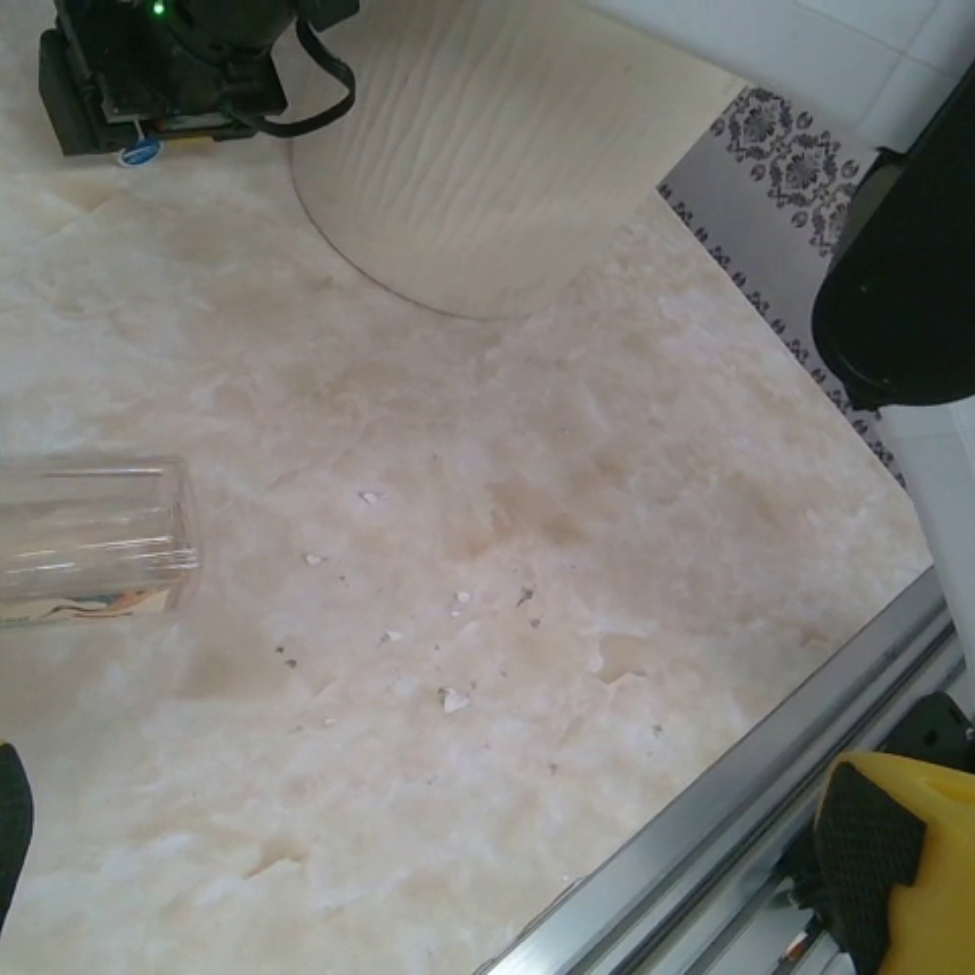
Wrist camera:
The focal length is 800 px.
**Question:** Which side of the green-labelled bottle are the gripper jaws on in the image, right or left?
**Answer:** Right

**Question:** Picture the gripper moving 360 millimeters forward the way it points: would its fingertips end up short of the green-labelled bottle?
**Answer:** No

